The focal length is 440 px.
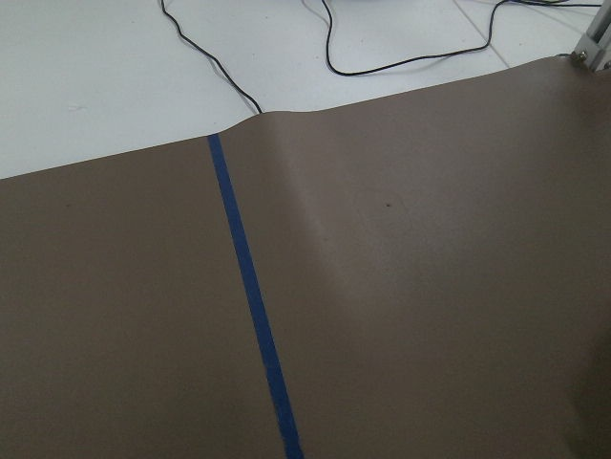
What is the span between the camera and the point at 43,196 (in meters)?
0.359

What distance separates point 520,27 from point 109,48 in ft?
1.948

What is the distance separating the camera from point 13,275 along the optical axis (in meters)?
0.321

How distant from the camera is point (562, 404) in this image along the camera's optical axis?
0.272 meters

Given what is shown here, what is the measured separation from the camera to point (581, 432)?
0.864 ft

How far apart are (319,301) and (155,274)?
0.120 m

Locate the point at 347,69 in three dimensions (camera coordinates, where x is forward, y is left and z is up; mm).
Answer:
(600, -57, 219)

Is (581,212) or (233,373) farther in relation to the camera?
(581,212)

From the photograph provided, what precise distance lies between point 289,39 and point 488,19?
0.981 ft

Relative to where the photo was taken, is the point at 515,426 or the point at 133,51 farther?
the point at 133,51

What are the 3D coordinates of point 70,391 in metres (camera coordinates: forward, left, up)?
(0.279, 0.149, -0.100)

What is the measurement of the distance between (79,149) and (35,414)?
0.342m

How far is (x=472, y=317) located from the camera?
0.302 metres

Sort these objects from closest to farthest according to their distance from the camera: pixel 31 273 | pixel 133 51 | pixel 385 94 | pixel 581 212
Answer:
1. pixel 31 273
2. pixel 581 212
3. pixel 385 94
4. pixel 133 51

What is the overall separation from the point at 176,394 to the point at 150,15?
592mm

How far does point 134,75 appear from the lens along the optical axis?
0.592 m

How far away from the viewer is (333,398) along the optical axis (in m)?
0.276

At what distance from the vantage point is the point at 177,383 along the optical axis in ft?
0.922

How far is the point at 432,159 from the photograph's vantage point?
1.237 feet

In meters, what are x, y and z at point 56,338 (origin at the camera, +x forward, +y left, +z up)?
(0.297, 0.167, -0.071)

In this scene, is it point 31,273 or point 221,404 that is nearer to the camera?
point 221,404

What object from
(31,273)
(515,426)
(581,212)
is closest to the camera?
(515,426)

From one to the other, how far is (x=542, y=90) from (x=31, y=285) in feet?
1.531
